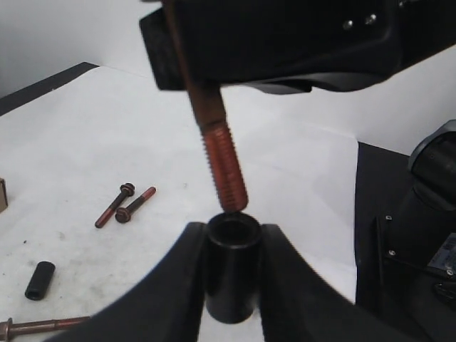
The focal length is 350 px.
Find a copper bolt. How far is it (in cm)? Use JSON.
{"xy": [127, 189], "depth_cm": 46.4}
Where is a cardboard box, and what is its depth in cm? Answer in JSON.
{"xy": [3, 199], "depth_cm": 41.5}
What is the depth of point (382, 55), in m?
0.11
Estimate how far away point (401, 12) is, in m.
0.11
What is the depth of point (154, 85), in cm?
78.3
